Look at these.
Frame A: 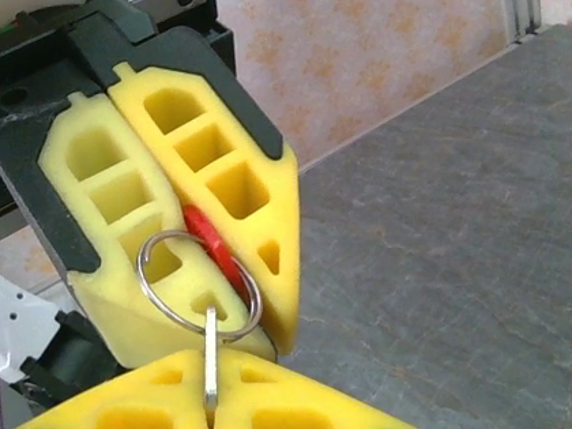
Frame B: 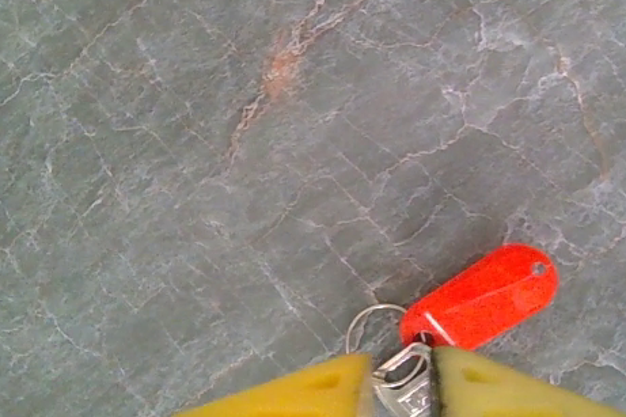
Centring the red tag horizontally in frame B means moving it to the left.
